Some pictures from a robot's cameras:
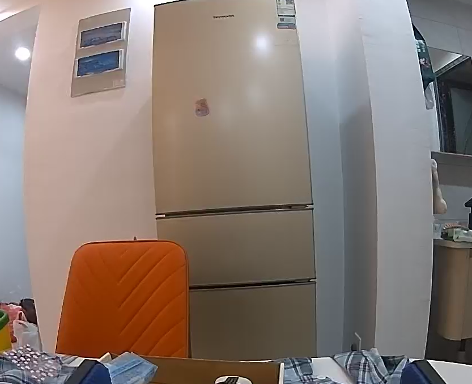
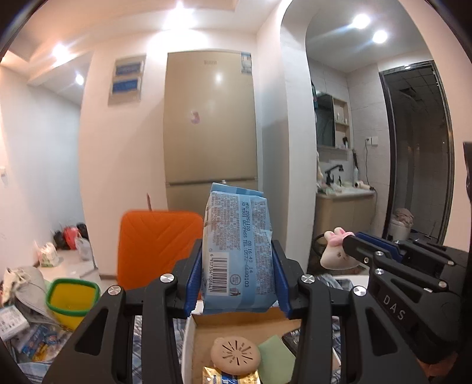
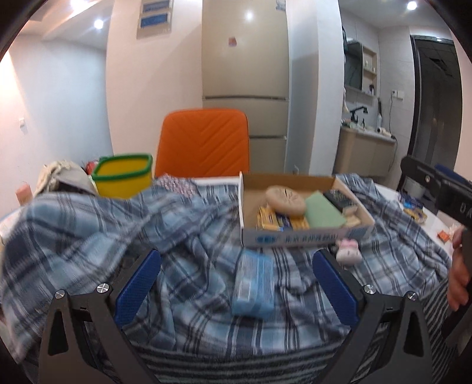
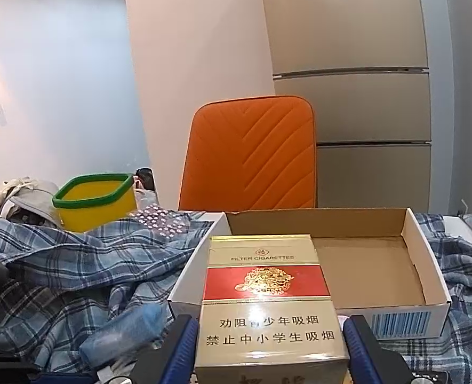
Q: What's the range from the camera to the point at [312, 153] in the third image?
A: Along the camera's viewing axis, the point at [312, 153] in the third image is 48.4 inches out.
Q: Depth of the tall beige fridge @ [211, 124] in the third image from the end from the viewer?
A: Seen from the camera, the tall beige fridge @ [211, 124] in the third image from the end lies at a depth of 36.0 inches.
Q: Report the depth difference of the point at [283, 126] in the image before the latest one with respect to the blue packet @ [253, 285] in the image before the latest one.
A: Along the optical axis, the point at [283, 126] in the image before the latest one is offset behind the blue packet @ [253, 285] in the image before the latest one by 34.2 inches.
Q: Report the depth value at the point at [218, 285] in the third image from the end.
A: The estimated depth of the point at [218, 285] in the third image from the end from the camera is 3.6 inches.
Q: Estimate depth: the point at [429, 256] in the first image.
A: The distance from the camera to the point at [429, 256] in the first image comes out to 45.6 inches.
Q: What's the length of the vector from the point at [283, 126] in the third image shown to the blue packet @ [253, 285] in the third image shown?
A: Between the point at [283, 126] in the third image shown and the blue packet @ [253, 285] in the third image shown, the distance is 41.5 inches.
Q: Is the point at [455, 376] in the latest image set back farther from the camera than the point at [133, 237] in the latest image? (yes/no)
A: No
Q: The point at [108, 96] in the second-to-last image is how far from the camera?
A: From where the picture was taken, the point at [108, 96] in the second-to-last image is about 45.3 inches away.
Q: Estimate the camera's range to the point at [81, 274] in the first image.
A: The z-distance from the camera to the point at [81, 274] in the first image is 30.4 inches.
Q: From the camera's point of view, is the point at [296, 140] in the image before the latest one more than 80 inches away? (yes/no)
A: No
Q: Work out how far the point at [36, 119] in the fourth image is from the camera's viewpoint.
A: Measured from the camera, the point at [36, 119] in the fourth image is 96.9 inches away.
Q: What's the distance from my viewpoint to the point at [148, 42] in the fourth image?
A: From where the picture was taken, the point at [148, 42] in the fourth image is about 66.8 inches away.
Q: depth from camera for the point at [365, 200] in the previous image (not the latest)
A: By my estimate, the point at [365, 200] in the previous image (not the latest) is 13.8 inches from the camera.
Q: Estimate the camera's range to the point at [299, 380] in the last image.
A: The camera sees the point at [299, 380] in the last image at a depth of 4.0 inches.
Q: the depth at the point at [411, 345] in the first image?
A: The z-distance from the camera to the point at [411, 345] in the first image is 45.0 inches.
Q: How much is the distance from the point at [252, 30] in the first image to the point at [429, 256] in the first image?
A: The straight-line distance between the point at [252, 30] in the first image and the point at [429, 256] in the first image is 41.6 inches.
